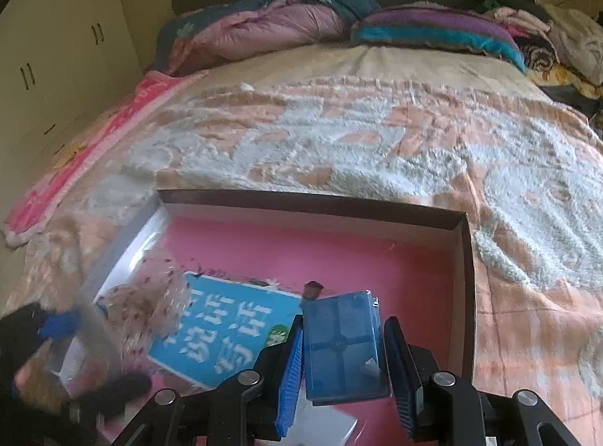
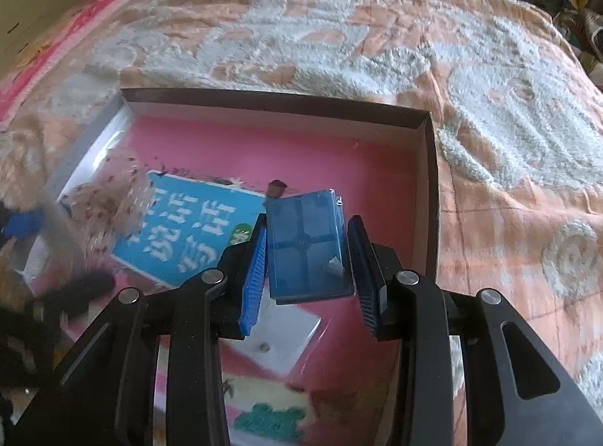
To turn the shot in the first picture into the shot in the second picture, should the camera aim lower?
yes

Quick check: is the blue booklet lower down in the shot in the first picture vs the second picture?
yes

